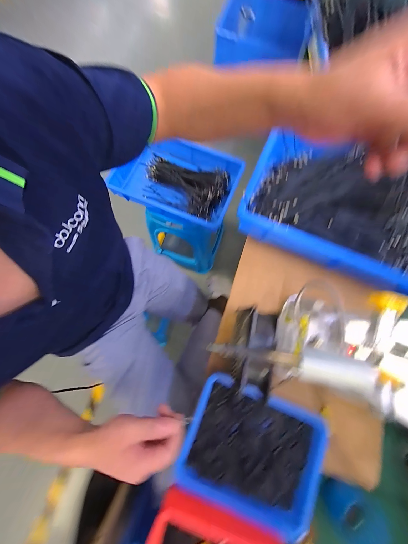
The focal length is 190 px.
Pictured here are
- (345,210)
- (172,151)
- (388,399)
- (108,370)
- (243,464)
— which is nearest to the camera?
(388,399)

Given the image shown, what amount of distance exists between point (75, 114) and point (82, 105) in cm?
1.4

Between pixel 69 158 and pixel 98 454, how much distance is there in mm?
362

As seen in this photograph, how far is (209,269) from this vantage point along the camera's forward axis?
1.160 m

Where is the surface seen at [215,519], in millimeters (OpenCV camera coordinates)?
(16, 352, 274)

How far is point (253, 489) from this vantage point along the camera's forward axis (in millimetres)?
304

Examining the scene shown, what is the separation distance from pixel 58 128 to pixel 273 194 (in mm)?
376

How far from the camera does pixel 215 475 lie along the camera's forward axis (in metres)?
0.309

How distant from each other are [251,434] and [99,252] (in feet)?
1.352

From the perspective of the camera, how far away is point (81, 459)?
0.834 ft

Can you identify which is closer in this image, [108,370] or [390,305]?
[390,305]

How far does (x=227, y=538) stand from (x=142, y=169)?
95.4cm

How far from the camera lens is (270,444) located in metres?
0.323

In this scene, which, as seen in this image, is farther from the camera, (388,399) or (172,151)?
(172,151)

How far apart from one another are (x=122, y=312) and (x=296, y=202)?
493 mm

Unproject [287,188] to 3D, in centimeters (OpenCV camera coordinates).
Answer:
(18.3, -18.4, 42.1)

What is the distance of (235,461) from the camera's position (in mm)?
318

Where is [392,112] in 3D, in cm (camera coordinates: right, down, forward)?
(14.5, -12.2, 14.8)

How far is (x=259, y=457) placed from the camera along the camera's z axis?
31.9 cm

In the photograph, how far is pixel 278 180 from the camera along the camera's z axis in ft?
1.448

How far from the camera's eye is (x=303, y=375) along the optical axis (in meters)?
0.215

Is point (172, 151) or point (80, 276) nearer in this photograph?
point (80, 276)

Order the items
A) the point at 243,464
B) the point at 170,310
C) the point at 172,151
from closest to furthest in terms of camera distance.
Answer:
the point at 243,464 < the point at 170,310 < the point at 172,151
